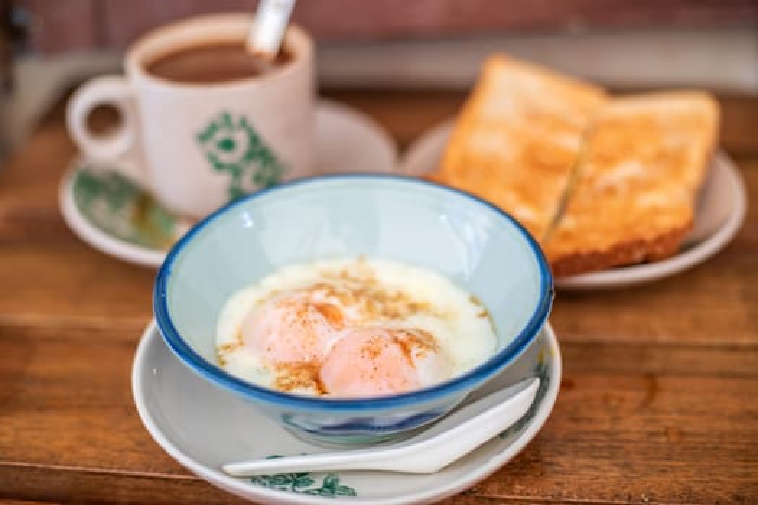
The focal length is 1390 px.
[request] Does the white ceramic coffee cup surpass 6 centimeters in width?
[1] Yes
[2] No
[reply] [1] Yes
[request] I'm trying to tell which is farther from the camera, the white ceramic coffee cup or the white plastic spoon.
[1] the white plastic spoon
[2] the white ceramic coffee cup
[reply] [2] the white ceramic coffee cup
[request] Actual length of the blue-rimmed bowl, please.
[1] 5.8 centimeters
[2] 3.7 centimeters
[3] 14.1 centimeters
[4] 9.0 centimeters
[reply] [3] 14.1 centimeters
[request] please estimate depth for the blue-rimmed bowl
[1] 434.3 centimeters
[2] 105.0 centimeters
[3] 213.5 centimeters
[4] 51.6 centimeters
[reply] [4] 51.6 centimeters
